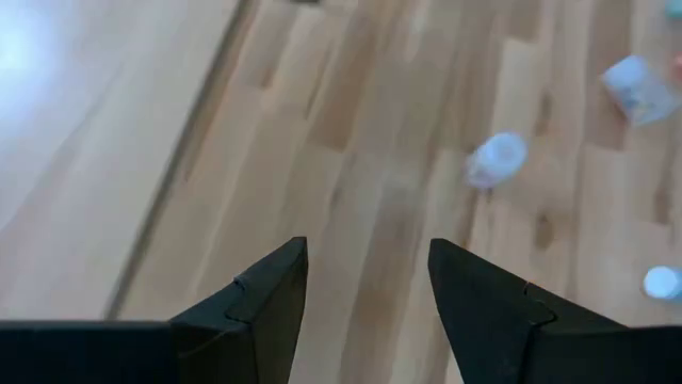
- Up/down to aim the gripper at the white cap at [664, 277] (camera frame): down
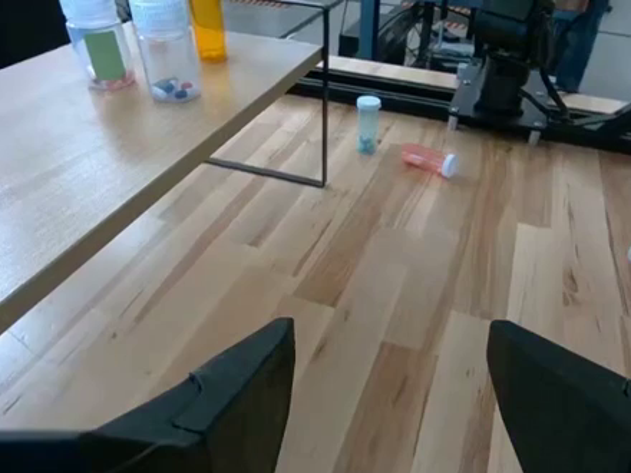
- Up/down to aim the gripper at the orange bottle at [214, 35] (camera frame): up
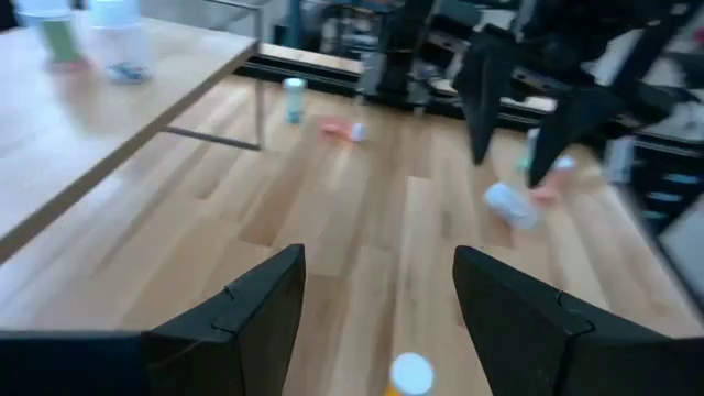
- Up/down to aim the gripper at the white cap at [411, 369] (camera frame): down
